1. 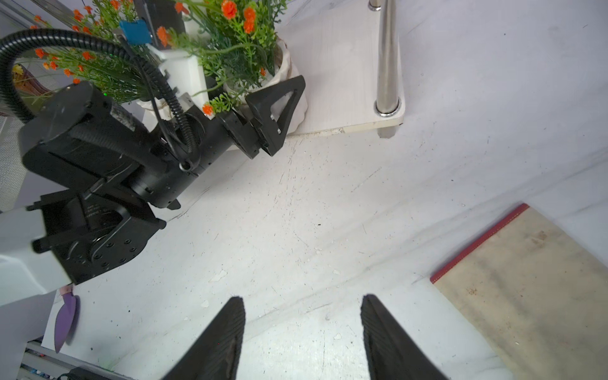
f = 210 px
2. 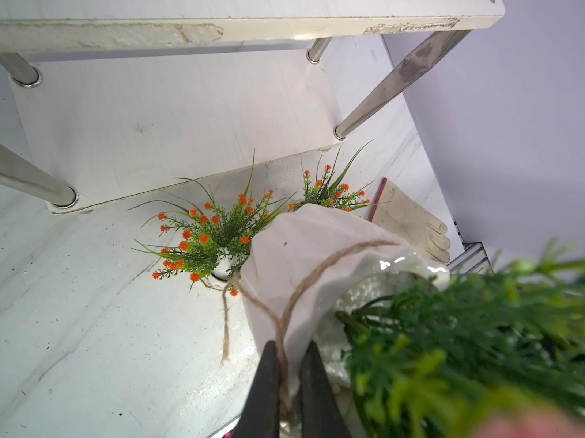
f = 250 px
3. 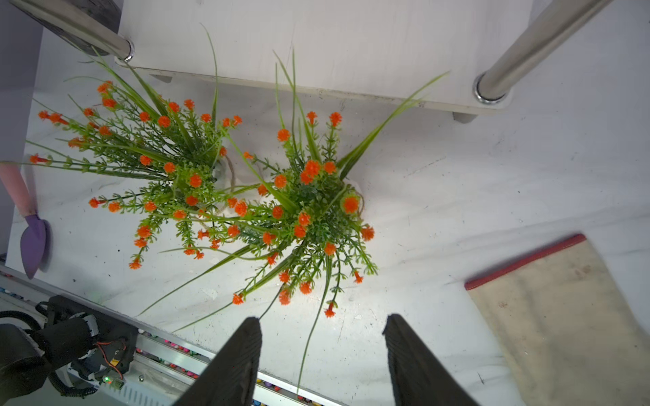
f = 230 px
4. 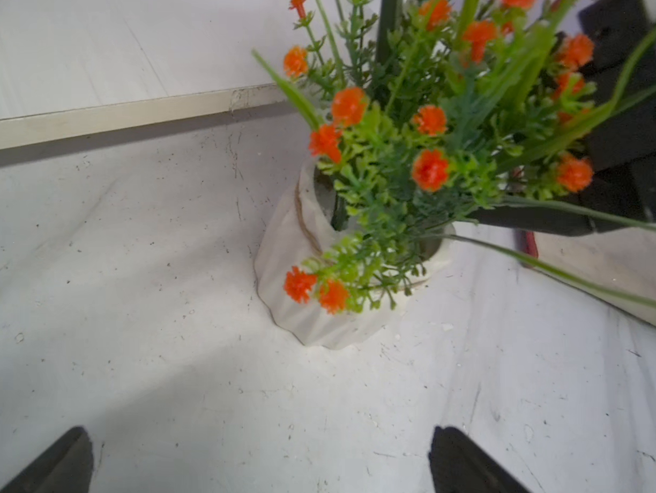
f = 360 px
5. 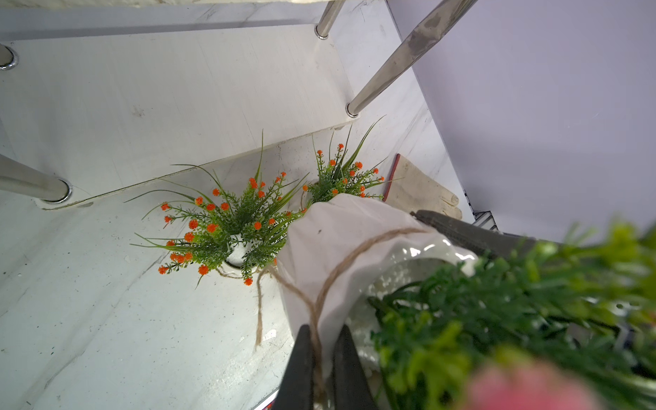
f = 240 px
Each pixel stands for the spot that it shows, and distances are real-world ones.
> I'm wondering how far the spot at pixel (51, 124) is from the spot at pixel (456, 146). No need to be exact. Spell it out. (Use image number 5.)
eighty-five centimetres
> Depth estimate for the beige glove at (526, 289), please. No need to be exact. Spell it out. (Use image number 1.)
twenty-two centimetres
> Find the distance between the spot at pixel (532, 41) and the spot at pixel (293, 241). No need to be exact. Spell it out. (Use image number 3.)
twenty-one centimetres
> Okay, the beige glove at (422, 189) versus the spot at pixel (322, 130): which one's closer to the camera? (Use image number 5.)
the spot at pixel (322, 130)
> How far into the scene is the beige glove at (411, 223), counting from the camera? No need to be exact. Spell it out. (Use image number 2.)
sixty-one centimetres
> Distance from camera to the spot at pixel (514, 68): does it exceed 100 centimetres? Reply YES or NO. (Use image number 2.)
NO
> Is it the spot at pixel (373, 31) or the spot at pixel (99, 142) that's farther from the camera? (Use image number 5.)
the spot at pixel (373, 31)
